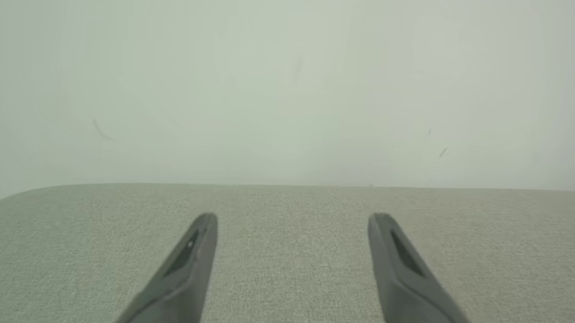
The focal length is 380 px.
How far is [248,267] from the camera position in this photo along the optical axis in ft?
1.003

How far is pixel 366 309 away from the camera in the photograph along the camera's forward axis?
0.879 ft

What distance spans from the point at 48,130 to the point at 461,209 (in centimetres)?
59.7

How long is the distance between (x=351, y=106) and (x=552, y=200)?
303 millimetres

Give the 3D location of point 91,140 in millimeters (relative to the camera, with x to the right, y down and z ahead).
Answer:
(-309, -34, 597)

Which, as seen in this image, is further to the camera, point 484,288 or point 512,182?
point 512,182

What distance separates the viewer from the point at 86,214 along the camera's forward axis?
0.387 meters

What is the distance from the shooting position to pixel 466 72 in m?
0.603

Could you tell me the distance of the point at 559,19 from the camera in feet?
1.912

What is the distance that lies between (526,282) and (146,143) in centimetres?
53.2

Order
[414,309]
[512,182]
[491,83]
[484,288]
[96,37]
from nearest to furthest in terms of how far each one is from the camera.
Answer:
[414,309], [484,288], [96,37], [491,83], [512,182]

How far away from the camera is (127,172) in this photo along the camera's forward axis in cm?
62.0

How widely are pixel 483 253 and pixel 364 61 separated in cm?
34.4

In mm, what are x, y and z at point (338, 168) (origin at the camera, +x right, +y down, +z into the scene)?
(85, 13, 646)

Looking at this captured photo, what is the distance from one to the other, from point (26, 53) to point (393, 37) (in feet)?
1.747

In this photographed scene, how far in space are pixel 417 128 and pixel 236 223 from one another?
0.388 m

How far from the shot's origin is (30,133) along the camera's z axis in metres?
0.585

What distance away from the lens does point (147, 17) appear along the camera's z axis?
54.0cm

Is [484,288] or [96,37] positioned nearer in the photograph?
[484,288]

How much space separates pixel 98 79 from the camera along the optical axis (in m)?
0.565

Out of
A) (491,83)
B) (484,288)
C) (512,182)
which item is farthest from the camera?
(512,182)

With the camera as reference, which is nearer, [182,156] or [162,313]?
[162,313]

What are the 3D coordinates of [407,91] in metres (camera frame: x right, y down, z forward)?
(0.187, -0.109, 0.606)
